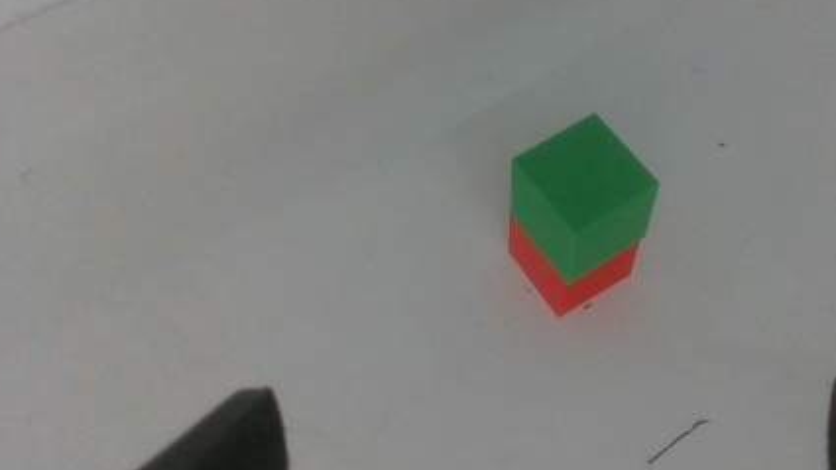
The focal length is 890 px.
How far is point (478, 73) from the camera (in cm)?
56.9
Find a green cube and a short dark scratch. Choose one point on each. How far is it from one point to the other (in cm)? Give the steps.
Green cube: at (585, 187), depth: about 40.4 cm
Short dark scratch: at (703, 421), depth: about 45.0 cm
Offset across the image: about 13.2 cm
Depth offset = 45.0 - 40.4 = 4.6 cm
Straight-line distance = sqrt(offset across the image^2 + depth offset^2) = sqrt(13.2^2 + 4.6^2) = 14.0 cm
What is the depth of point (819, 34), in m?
0.590
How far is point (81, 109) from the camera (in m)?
0.553
